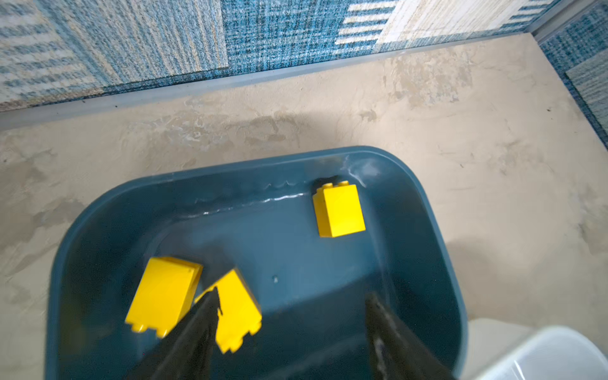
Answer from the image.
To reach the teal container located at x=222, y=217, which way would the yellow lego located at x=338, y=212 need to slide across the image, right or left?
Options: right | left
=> left
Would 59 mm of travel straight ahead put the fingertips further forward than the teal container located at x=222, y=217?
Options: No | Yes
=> No
